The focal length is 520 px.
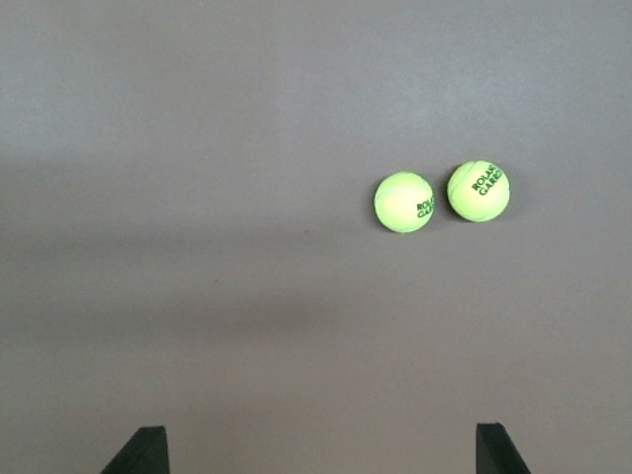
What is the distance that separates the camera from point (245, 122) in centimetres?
62.8

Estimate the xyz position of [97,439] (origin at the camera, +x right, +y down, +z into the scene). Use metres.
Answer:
(-0.291, 0.272, 0.717)

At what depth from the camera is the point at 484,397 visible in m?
0.657

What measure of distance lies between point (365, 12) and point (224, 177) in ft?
0.826

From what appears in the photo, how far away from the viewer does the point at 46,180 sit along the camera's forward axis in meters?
0.662

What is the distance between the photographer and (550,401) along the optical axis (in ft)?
2.130

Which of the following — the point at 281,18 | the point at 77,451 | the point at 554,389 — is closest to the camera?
the point at 281,18

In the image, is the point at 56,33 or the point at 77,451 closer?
the point at 56,33

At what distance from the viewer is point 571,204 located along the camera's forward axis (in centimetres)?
60.7

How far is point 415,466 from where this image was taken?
2.234ft

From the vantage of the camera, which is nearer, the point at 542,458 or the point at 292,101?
the point at 292,101

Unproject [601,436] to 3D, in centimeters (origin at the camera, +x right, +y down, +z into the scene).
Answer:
(37.4, 26.3, 65.1)

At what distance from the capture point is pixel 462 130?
606mm

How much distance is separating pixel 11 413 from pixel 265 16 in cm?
61.0

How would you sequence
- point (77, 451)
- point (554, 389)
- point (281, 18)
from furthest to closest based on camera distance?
point (77, 451)
point (554, 389)
point (281, 18)

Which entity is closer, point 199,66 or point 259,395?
point 199,66

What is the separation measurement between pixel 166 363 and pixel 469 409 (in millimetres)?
396

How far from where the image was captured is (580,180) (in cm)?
60.1

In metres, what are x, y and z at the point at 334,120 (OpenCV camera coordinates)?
(0.022, -0.137, 0.618)

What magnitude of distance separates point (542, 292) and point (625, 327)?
4.62 inches

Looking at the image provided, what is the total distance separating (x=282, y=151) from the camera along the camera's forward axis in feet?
2.067

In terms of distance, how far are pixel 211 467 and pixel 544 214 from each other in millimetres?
546

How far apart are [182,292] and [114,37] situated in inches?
12.30
